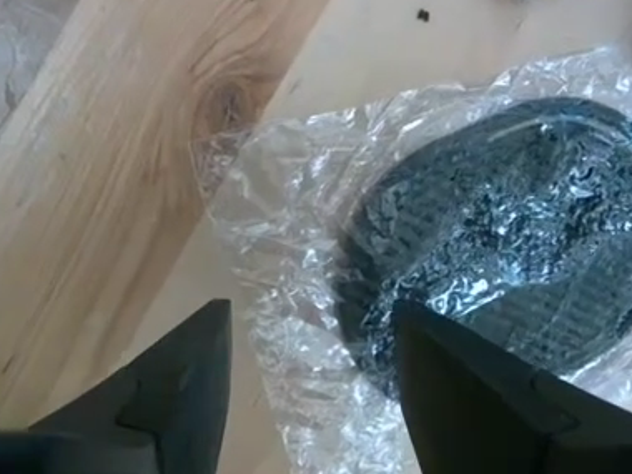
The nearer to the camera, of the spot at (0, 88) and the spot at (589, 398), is the spot at (589, 398).
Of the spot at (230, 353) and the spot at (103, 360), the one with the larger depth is the spot at (103, 360).
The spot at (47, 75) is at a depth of 10.0 centimetres.
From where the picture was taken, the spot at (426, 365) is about 8.9 centimetres away.
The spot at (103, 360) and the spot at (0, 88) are 5.9 centimetres apart.
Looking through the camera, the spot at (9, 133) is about 10.0 centimetres away.
